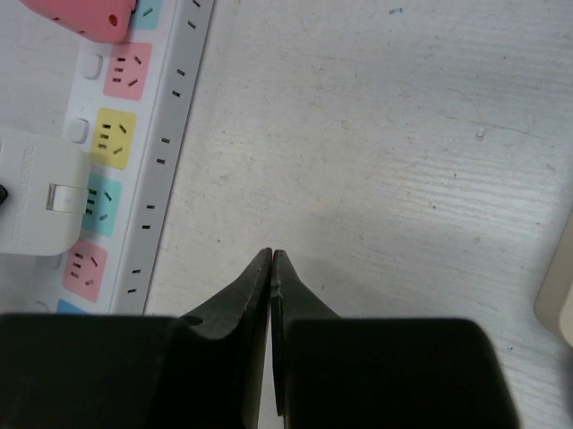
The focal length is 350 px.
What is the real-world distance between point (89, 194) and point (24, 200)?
0.038m

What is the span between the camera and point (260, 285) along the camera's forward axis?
0.104 meters

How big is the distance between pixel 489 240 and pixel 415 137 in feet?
0.196

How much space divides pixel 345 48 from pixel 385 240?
0.105 metres

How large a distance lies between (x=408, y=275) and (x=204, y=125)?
151 mm

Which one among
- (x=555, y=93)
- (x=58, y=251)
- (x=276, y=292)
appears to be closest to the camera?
(x=276, y=292)

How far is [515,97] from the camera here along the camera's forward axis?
0.156 metres

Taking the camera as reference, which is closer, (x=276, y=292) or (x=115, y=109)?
(x=276, y=292)

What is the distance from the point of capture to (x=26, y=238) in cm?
18.8

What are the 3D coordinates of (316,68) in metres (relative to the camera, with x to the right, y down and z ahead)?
(0.017, -0.084, 0.194)

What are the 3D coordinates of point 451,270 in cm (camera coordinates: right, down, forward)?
(7.8, 2.4, 16.4)

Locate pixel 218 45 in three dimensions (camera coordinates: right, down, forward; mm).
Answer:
(-44, -111, 221)

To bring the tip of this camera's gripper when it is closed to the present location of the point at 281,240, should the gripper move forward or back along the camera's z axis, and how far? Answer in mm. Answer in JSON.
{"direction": "forward", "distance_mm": 50}

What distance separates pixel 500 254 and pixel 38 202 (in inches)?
9.27

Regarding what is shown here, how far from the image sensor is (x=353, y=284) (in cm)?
18.2

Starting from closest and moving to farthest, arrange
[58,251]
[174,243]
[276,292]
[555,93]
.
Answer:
[276,292]
[555,93]
[58,251]
[174,243]

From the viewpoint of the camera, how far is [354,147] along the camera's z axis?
0.185 metres

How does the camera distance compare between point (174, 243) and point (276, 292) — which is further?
point (174, 243)

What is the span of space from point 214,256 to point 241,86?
0.105 metres

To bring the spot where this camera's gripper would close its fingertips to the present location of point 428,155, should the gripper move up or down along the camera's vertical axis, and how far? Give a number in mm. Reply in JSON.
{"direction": "up", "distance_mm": 48}

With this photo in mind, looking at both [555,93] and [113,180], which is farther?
[113,180]

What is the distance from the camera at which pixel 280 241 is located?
0.654 ft

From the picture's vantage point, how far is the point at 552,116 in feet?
0.494

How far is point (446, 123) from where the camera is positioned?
16.7 centimetres

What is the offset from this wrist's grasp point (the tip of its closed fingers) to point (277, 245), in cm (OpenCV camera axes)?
(0.1, -0.2, 5.1)

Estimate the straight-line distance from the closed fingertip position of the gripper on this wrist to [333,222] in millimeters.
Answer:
52

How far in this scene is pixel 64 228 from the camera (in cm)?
19.8
